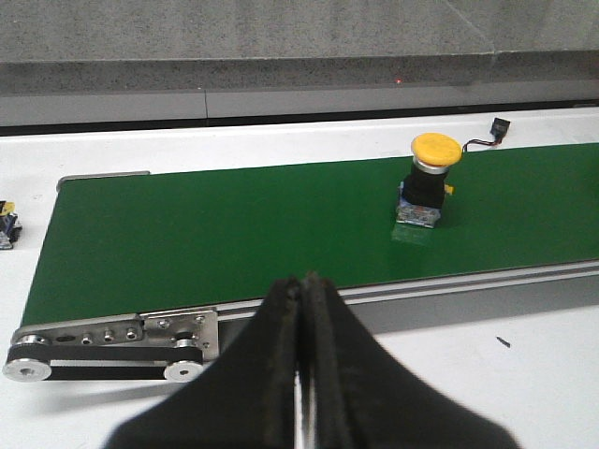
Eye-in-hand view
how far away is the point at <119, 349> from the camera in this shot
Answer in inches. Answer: Approximately 12.1 inches.
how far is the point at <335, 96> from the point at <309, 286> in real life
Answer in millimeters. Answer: Approximately 532 millimeters.
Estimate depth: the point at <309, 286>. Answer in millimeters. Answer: Approximately 107 millimeters.
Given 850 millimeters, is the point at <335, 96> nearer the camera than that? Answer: Yes.
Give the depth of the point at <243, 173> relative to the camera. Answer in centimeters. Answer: Approximately 42.8 centimeters.
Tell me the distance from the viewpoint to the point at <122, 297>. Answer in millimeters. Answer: Approximately 322 millimeters.
